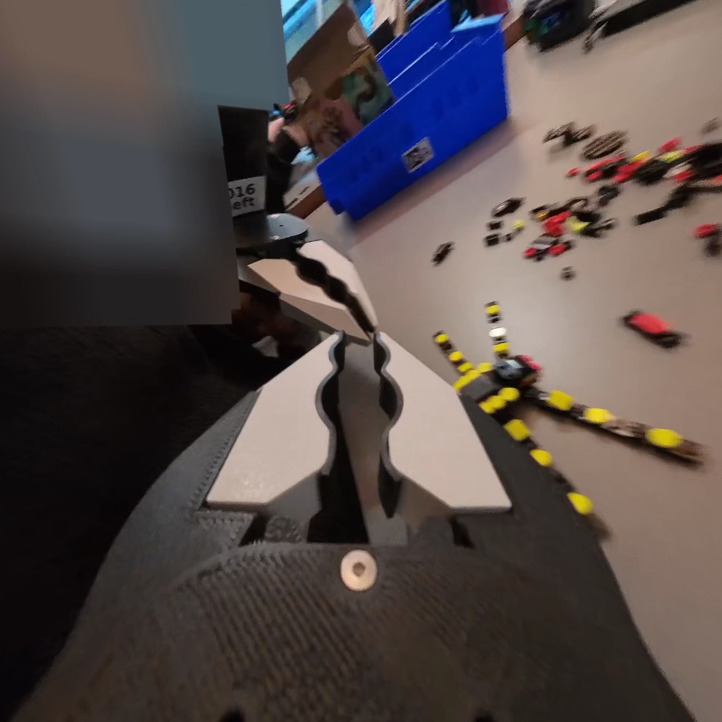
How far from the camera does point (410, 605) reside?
0.046m

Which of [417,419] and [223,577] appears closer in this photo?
[223,577]

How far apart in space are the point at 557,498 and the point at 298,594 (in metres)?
0.056

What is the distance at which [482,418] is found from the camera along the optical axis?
8.6 centimetres

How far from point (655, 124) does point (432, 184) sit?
240 millimetres

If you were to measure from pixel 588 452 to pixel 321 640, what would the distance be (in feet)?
0.523

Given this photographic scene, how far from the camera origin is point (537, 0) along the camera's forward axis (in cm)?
50.4

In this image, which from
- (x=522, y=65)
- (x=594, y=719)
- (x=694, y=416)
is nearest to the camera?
(x=594, y=719)

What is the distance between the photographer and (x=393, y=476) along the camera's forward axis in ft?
0.233

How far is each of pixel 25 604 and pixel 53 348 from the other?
0.400 ft

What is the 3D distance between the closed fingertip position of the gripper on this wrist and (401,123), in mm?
419

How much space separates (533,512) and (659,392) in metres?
0.140

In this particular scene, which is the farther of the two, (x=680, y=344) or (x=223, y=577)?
(x=680, y=344)

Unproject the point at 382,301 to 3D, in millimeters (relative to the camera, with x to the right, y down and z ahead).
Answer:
(23, -64, 330)

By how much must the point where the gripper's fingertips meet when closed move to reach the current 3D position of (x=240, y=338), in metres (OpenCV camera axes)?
(-0.120, -0.008, 0.149)

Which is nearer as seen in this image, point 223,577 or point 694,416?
point 223,577

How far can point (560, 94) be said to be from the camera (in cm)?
38.4

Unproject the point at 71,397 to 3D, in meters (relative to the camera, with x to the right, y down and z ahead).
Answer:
(-0.155, 0.019, 0.162)

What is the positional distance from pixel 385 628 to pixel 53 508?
16.8cm

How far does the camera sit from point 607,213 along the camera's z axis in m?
0.232

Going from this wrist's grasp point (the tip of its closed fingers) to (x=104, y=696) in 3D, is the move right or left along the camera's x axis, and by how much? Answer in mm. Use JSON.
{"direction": "left", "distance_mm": 32}

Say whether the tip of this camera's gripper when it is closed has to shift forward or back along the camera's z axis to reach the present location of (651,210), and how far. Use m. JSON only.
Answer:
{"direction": "forward", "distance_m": 0.053}

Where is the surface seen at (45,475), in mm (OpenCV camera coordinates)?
(-144, 52, 138)

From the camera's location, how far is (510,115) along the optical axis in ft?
1.419

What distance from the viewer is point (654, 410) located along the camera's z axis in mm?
145

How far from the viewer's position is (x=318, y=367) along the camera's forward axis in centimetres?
10.6

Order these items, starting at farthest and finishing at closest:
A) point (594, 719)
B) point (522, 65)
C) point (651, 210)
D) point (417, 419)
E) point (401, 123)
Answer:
point (522, 65), point (401, 123), point (651, 210), point (417, 419), point (594, 719)
